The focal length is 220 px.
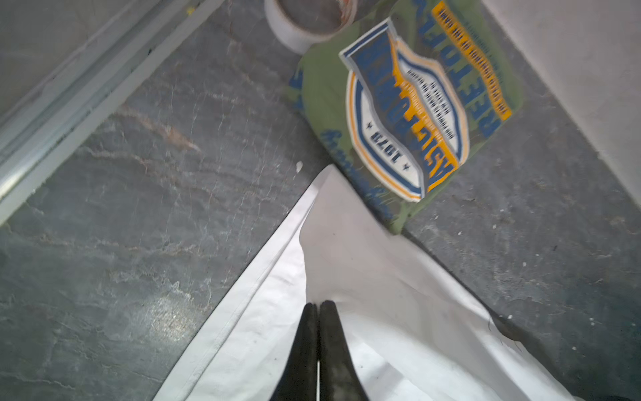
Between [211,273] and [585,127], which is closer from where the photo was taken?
[211,273]

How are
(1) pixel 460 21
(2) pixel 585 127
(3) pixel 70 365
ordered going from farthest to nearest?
(2) pixel 585 127, (1) pixel 460 21, (3) pixel 70 365

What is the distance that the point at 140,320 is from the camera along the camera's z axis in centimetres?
18.8

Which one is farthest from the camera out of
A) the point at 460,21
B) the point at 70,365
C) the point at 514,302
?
the point at 514,302

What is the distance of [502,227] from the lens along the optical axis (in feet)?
0.973

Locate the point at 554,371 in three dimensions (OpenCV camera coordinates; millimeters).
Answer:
(324, 232, 310)

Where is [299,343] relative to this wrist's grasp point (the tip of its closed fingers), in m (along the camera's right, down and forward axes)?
(-0.006, -0.006, -0.022)

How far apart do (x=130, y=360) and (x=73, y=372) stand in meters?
0.037

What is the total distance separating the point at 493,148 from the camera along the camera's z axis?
29.8 centimetres

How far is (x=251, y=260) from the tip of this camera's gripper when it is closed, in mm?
136

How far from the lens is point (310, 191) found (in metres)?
0.231

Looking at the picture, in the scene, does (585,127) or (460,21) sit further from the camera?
(585,127)

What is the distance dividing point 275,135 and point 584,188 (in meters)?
0.467

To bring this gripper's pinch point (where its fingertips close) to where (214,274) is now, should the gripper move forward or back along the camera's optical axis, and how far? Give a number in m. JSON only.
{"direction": "forward", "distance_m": 0.110}

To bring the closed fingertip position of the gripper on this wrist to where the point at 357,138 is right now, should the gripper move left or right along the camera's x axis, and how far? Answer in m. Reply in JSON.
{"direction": "right", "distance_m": 0.035}

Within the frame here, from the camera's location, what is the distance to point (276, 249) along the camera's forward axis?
220 mm

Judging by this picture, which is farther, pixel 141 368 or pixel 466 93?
pixel 466 93

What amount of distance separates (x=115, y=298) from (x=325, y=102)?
233mm

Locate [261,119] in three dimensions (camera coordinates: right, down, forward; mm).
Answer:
(-57, -67, 221)

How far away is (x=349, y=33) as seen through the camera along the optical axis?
20.1 cm

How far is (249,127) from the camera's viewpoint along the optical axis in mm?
218

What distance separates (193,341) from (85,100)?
0.707 ft

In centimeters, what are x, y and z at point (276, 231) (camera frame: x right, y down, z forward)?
(-4.2, 3.6, 22.0)

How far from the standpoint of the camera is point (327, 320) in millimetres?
82

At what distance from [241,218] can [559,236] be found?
437 mm

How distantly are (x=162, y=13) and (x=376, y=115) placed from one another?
0.770 feet

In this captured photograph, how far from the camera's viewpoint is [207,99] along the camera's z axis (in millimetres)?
209
